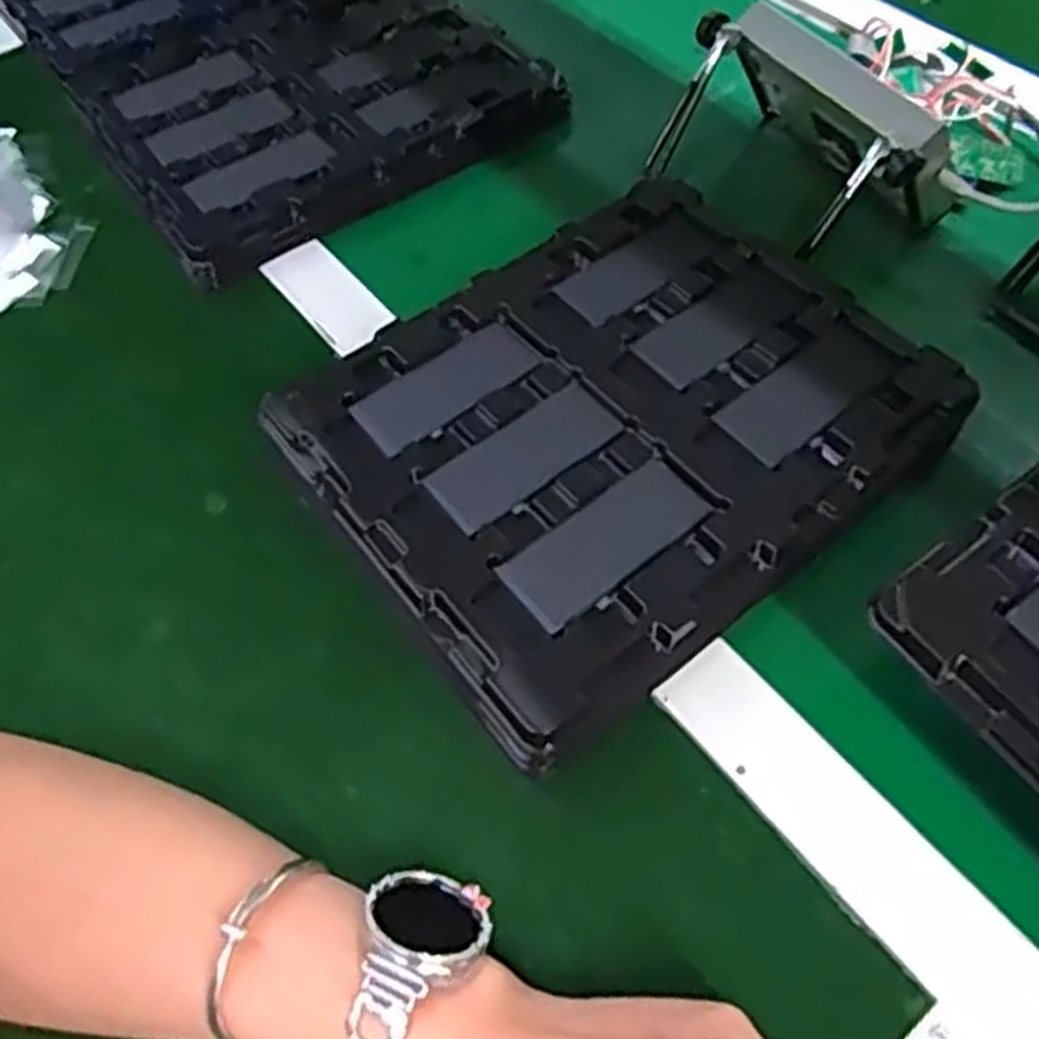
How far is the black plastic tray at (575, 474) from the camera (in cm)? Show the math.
Opposite edges: (479, 722), (957, 361)
True size ≈ 29.5 cm
Size in the image = √((957 - 479)² + (722 - 361)²) = 599 px
Focal length ≈ 970 px
Distance = focal length × true size / size in the image = 970 × 29.5 / 599 = 47.8 cm
